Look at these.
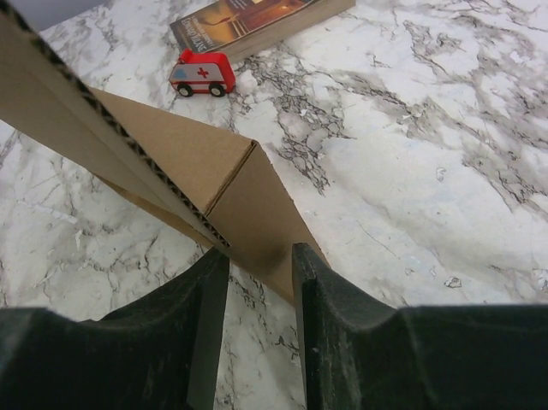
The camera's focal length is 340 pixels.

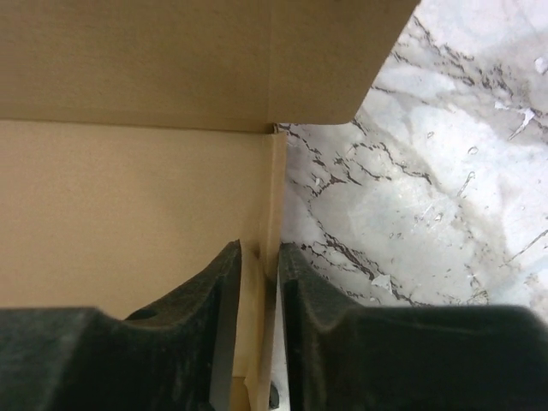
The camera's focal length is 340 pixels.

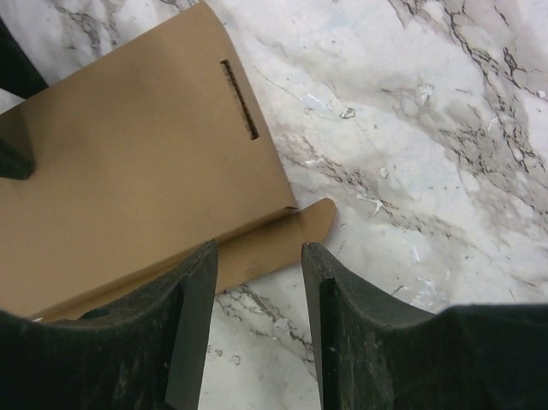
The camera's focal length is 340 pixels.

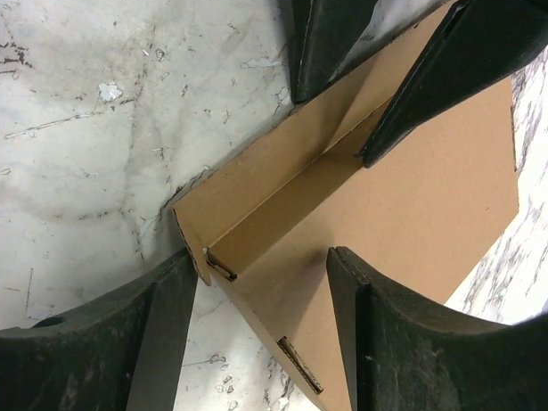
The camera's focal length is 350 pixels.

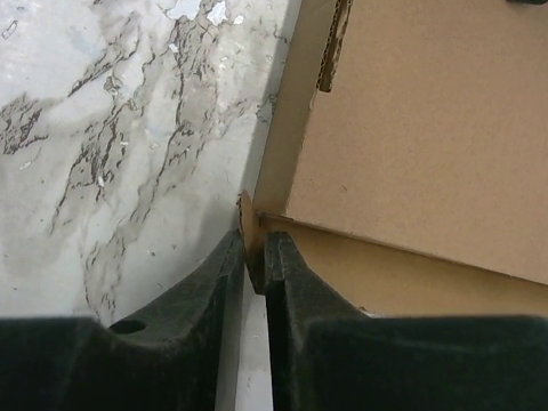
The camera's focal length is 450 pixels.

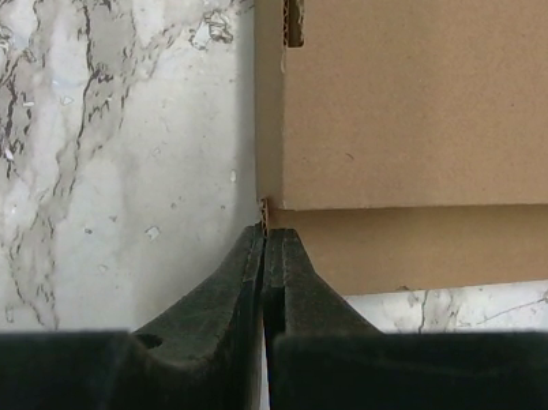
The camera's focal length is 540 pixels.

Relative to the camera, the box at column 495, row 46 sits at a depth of 0.14 m.
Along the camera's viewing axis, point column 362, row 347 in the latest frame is 0.03 m out.
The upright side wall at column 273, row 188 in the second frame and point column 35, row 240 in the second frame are 0.12 m apart.
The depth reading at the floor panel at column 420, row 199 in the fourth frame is 0.18 m.
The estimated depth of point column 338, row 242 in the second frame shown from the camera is 0.16 m.
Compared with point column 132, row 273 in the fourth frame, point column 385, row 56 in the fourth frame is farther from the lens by 0.04 m.
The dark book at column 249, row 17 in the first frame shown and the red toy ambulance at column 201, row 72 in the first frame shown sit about 0.11 m from each other.
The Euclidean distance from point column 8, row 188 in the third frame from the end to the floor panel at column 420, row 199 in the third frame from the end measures 0.18 m.
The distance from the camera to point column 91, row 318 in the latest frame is 0.16 m.
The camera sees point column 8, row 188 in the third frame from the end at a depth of 0.11 m.
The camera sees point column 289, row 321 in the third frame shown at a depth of 0.20 m.
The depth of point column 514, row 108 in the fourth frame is 0.28 m.
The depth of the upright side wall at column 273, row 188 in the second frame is 0.14 m.
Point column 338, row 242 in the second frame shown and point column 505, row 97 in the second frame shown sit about 0.09 m from each other.
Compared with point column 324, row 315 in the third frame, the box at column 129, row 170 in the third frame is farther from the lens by 0.09 m.
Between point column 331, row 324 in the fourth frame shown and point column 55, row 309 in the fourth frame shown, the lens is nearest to point column 55, row 309 in the fourth frame shown.
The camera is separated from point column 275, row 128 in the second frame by 0.15 m.
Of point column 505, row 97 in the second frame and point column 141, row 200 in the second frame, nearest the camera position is point column 505, row 97 in the second frame.
